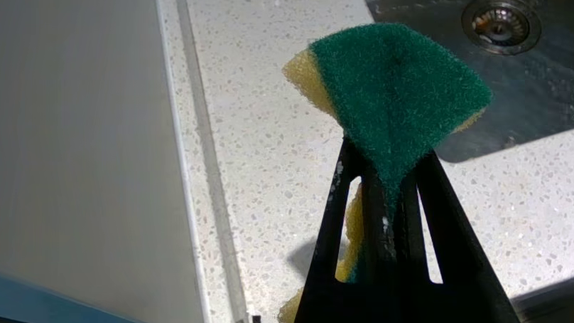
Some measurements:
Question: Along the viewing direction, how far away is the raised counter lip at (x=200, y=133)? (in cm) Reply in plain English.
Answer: The z-distance from the camera to the raised counter lip at (x=200, y=133) is 32.4 centimeters.

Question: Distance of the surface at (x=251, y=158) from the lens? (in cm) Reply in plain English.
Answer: The depth at the surface at (x=251, y=158) is 31.6 centimeters.

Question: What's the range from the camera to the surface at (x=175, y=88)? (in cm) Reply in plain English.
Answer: In camera coordinates, the surface at (x=175, y=88) has a depth of 33.9 centimeters.

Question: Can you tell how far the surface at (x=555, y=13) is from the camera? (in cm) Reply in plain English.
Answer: In this image, the depth of the surface at (x=555, y=13) is roughly 63.3 centimeters.

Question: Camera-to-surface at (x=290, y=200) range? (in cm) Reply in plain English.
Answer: The surface at (x=290, y=200) appears at a camera distance of 30.3 centimeters.

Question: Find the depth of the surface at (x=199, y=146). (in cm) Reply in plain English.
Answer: The surface at (x=199, y=146) appears at a camera distance of 32.0 centimeters.

